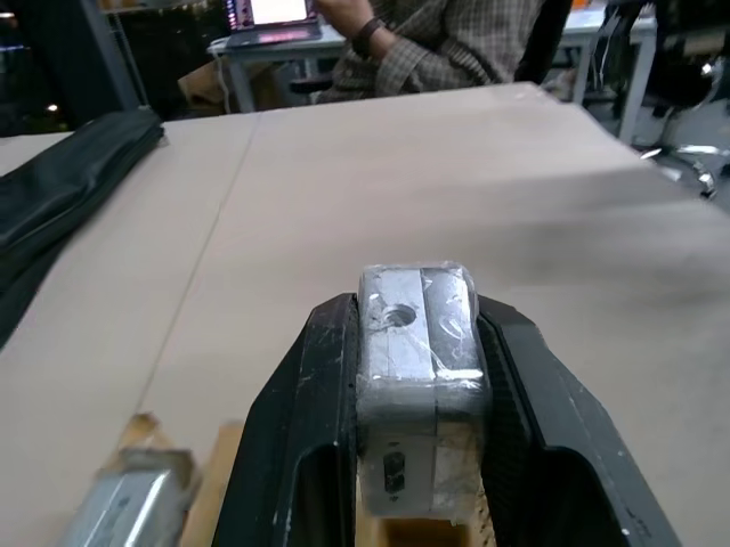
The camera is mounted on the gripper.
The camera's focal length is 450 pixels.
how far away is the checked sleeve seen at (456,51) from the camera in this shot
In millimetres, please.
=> Roughly 806 millimetres.
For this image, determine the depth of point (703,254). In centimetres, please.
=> Roughly 27.8 centimetres.
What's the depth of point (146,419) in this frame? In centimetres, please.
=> Roughly 16.7 centimetres from the viewpoint.
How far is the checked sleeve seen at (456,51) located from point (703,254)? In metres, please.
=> Close to 0.660 metres.
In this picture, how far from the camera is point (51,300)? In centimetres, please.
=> About 30.7 centimetres from the camera.
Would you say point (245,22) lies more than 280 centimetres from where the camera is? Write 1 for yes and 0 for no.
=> 0
